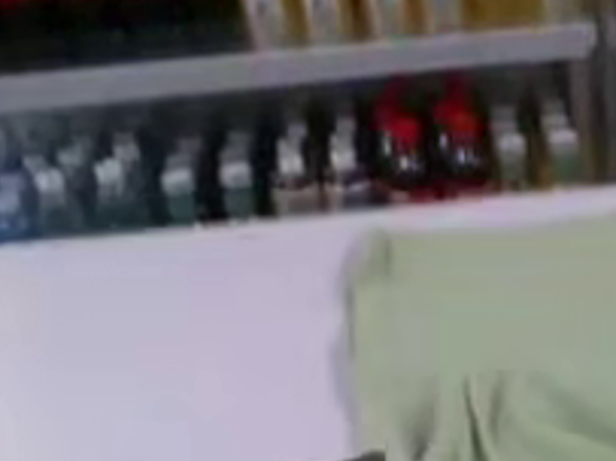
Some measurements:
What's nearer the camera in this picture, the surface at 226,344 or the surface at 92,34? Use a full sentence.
Between the surface at 92,34 and the surface at 226,344, the nearer to the camera turns out to be the surface at 226,344.
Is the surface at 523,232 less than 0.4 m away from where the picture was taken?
No
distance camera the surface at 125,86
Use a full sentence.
Measured from the camera, the surface at 125,86 is 1.276 m away.
